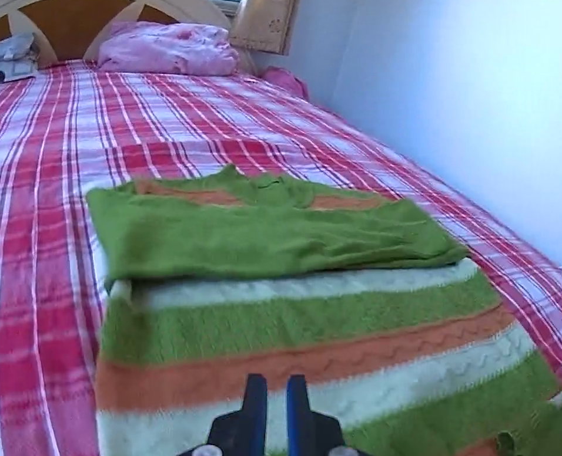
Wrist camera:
**Question:** Which is farther away in this picture, the spot at pixel 277,215 or the spot at pixel 278,46? Reply in plain English.
**Answer:** It would be the spot at pixel 278,46.

**Question:** How far away does the spot at pixel 448,24 sit from the point where this was shot? No need to be exact. Reply in plain English.
**Answer:** Estimated at 5 ft.

**Question:** What is the depth value of the spot at pixel 526,53? No need to be exact. Reply in plain English.
**Answer:** 4 ft.

**Question:** I want to know how far the spot at pixel 46,66 is from the camera. No need to be exact. Reply in plain English.
**Answer:** About 4 ft from the camera.

**Question:** Seen from the camera, which is farther off, the spot at pixel 100,440 or the spot at pixel 557,438? Reply in plain English.
**Answer:** The spot at pixel 557,438 is the farther one.

**Question:** Give me the direct distance from the spot at pixel 526,53 to the spot at pixel 557,438. No need to be exact. Reply in plain English.
**Answer:** I get 6 ft.

